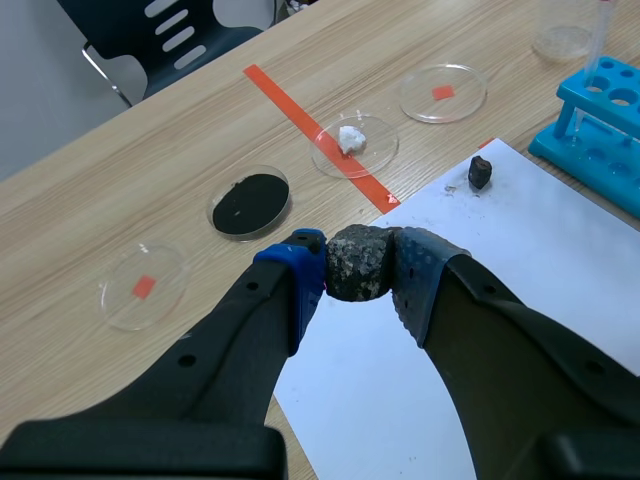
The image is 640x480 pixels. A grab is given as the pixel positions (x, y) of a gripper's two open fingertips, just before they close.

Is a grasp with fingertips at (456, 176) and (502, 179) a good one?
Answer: Yes

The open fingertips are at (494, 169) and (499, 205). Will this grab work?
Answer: No

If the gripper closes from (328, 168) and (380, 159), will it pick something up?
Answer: No

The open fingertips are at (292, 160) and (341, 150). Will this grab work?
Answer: No

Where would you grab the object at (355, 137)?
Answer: [[330, 147], [374, 137]]

